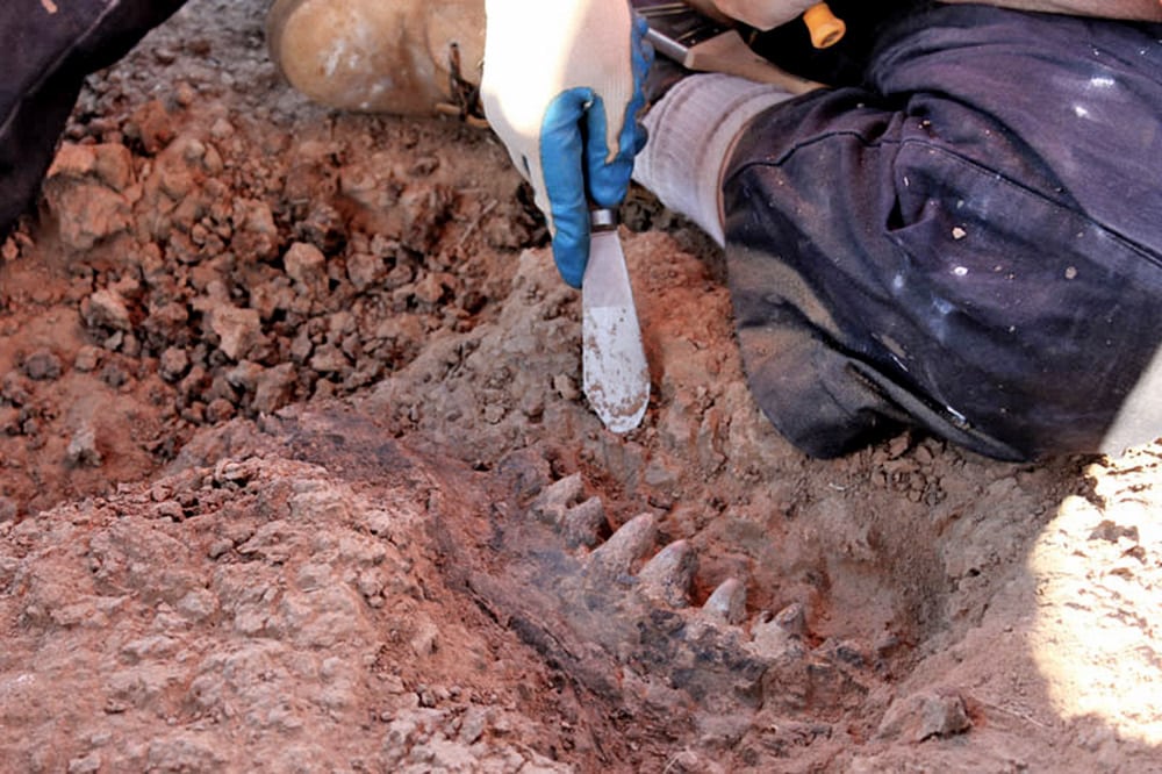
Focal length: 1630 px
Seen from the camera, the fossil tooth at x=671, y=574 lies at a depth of 0.768m.
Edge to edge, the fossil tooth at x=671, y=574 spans 0.023m.
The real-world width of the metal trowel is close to 0.031m.
